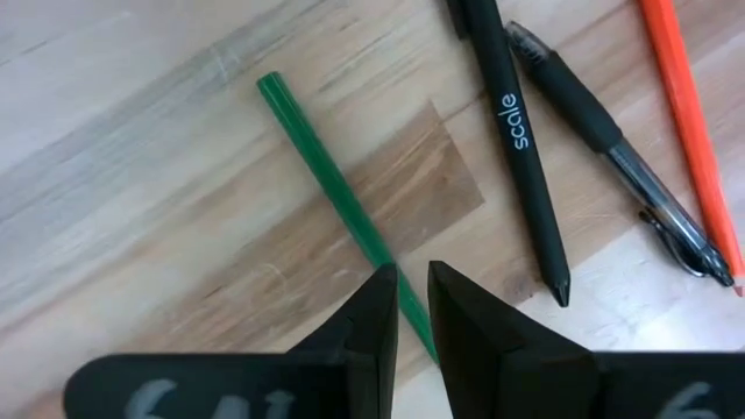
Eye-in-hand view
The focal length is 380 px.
Operator: If the orange pencil seen at (723, 233) gets towed away from the middle of the image, which side goes first, left or right?
Robot: Right
Operator: Suppose a pointer is wrongly resting on the dark grey pen seen at (689, 244) instead of the black pen seen at (477, 21). To fix it, should it slide left or right in the picture?
Robot: Left
Operator: Answer false or true: the black pen seen at (477, 21) is to the right of the dark grey pen seen at (689, 244).
Robot: False
